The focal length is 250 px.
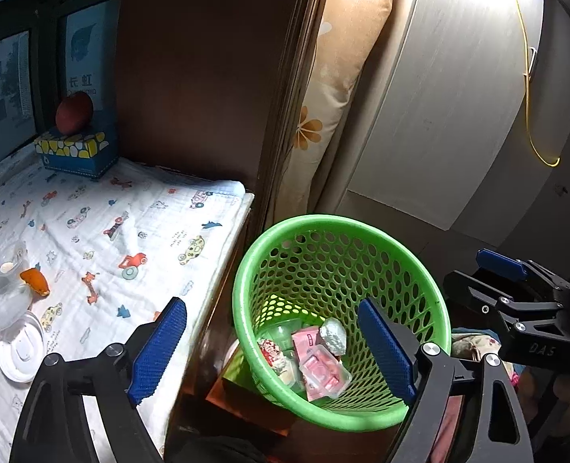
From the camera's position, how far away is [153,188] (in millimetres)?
371

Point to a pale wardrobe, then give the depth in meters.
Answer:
(450, 102), 0.416 meters

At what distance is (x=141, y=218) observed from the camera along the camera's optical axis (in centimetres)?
32.3

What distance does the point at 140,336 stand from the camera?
0.242 ft

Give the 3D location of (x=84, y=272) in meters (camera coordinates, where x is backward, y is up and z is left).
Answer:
(-0.239, -0.053, 0.261)

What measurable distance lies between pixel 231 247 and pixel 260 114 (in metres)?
0.199

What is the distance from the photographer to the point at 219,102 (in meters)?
0.325

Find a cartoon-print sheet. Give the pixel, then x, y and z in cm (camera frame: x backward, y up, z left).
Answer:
(119,218), at (-31.5, 2.1, 25.2)

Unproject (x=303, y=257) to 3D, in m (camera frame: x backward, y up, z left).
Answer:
(-0.358, -0.038, -0.028)

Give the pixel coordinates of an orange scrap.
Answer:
[36, 280]

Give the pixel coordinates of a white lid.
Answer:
(20, 352)

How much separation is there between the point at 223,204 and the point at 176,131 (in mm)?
157

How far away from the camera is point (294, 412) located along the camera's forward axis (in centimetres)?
15.5

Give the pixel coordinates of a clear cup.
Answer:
[11, 265]

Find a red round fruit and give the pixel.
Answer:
(74, 112)

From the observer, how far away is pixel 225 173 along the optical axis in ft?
1.351

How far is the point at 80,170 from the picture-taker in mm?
350

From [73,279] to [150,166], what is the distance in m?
0.271

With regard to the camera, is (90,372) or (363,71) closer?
(90,372)

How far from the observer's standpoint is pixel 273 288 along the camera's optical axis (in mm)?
363

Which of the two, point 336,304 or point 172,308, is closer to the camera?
point 172,308

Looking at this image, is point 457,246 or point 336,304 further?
point 457,246

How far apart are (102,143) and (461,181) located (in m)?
0.841
